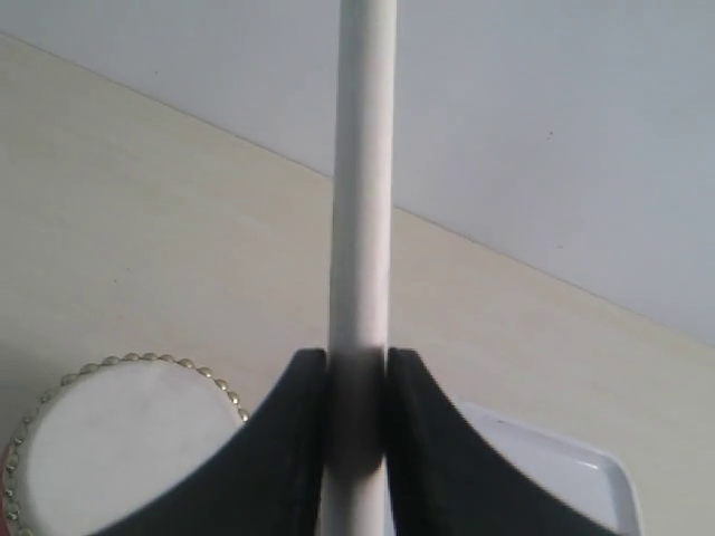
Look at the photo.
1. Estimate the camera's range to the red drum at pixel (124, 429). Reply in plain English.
Roughly 294 mm from the viewpoint.
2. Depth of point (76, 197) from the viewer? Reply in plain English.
I'd estimate 523 mm.
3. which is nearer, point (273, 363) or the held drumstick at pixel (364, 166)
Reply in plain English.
The held drumstick at pixel (364, 166) is closer to the camera.
